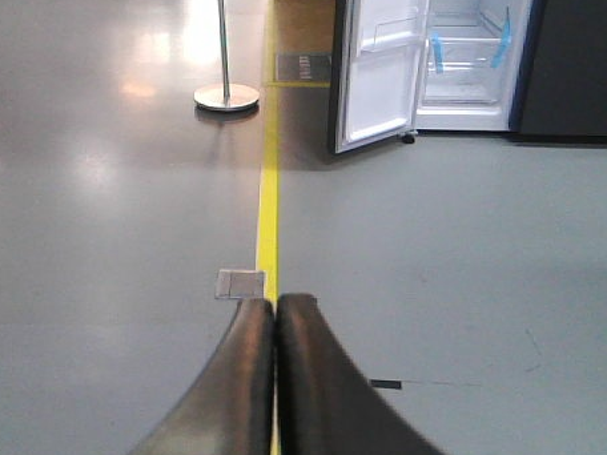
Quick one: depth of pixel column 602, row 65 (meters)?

around 2.259 m

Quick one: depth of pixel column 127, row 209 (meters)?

around 1.927 m

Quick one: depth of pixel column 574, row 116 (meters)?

around 2.356 m

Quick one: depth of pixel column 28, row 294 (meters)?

around 1.577 m

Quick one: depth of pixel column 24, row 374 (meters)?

around 1.357 m

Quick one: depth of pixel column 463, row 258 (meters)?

around 1.766 m

